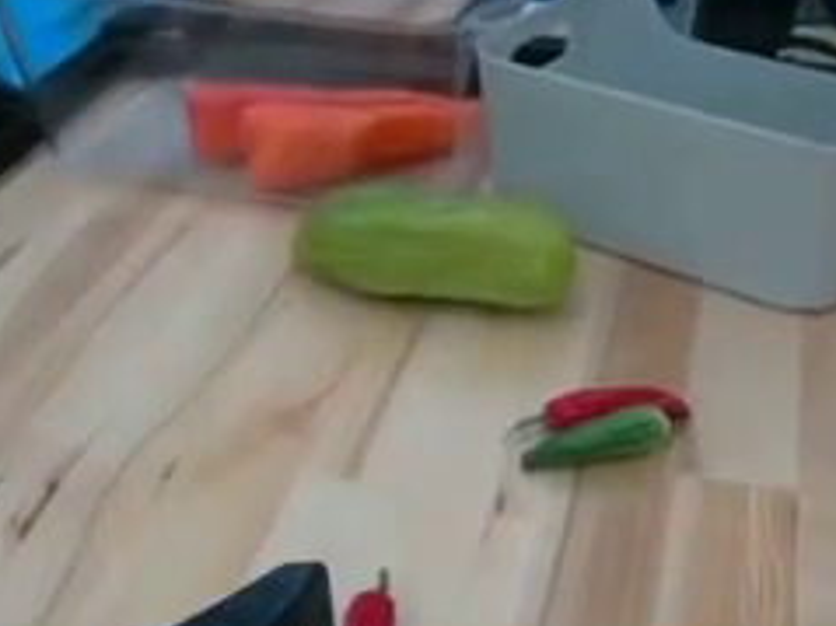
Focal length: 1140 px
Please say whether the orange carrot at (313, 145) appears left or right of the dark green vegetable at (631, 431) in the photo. left
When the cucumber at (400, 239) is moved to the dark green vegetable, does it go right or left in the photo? right
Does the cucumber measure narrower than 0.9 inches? no
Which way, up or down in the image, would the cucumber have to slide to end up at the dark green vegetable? down
